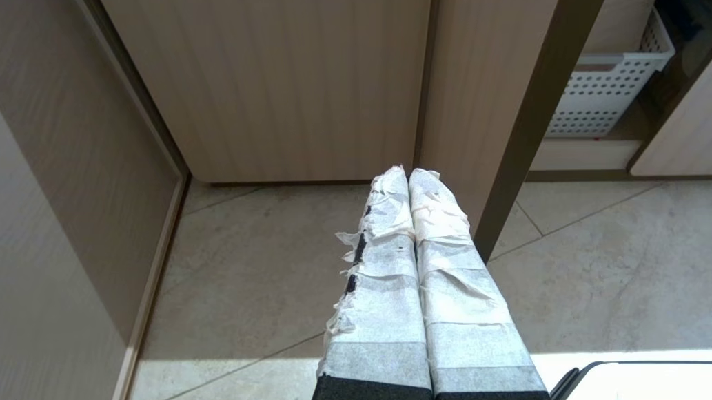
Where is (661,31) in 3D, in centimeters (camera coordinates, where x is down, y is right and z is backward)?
(-28.9, 52.1, -75.1)

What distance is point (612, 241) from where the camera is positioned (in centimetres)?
83.3

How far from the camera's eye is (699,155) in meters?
0.816

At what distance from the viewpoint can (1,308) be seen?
1.541 ft

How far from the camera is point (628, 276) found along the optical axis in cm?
78.9

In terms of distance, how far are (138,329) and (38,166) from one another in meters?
0.321

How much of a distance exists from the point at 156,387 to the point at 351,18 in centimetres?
63.1

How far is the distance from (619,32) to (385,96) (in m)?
0.407

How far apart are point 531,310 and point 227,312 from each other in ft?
1.727

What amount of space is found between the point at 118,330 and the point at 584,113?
88.5cm

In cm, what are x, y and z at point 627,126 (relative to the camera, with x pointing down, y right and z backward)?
(-14.4, 53.0, -85.8)

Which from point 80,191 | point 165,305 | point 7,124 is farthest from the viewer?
point 165,305

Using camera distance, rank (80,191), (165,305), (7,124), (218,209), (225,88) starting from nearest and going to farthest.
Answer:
(7,124)
(80,191)
(225,88)
(165,305)
(218,209)

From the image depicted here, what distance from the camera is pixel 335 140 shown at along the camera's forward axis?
2.607 ft

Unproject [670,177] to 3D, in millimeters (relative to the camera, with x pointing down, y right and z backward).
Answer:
(-47, 655, -906)

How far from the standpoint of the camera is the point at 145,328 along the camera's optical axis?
2.503ft

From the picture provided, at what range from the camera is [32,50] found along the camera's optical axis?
523 mm

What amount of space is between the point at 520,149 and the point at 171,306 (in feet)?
2.420

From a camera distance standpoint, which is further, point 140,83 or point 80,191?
point 140,83

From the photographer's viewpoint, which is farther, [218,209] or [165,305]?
[218,209]

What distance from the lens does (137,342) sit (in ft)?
2.368

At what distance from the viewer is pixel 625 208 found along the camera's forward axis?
2.874 feet

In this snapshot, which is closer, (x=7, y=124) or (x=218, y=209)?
(x=7, y=124)
